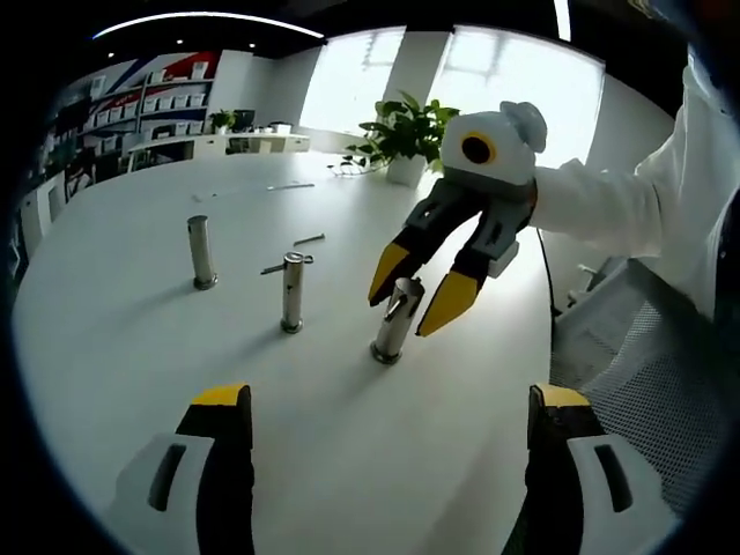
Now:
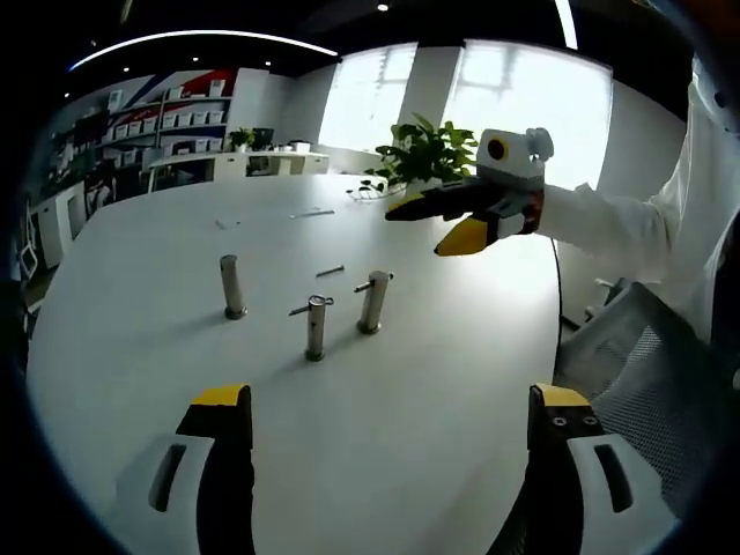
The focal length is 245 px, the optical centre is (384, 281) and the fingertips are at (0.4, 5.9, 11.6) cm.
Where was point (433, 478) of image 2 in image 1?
[431, 472]
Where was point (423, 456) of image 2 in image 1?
[419, 446]
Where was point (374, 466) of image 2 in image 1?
[364, 458]
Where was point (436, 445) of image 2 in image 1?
[432, 433]
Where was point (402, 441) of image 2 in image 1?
[395, 427]
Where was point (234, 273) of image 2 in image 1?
[203, 236]
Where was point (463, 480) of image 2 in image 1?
[464, 474]
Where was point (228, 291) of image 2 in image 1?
[197, 258]
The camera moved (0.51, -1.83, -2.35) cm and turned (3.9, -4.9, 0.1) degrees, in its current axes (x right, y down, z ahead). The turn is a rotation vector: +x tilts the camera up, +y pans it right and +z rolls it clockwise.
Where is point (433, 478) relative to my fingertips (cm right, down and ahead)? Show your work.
Same point in image 1: (431, 472)
Lens distortion: too large to triangulate
Estimated depth ≈ 13.0 cm
Right of the camera ≈ 3.4 cm
Down from the camera ≈ 14.0 cm
From the fingertips = (right, down, depth) − fingertips = (3.4, 14.0, 13.0) − (0.4, 5.9, 11.6) = (3.0, 8.1, 1.4) cm
Between the fingers? no
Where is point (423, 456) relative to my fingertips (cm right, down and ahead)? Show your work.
Same point in image 1: (419, 446)
Lens distortion: too large to triangulate
Estimated depth ≈ 14.6 cm
Right of the camera ≈ 2.9 cm
Down from the camera ≈ 12.9 cm
From the fingertips = (right, down, depth) − fingertips = (2.9, 12.9, 14.6) − (0.4, 5.9, 11.6) = (2.5, 7.0, 3.0) cm
Between the fingers? no
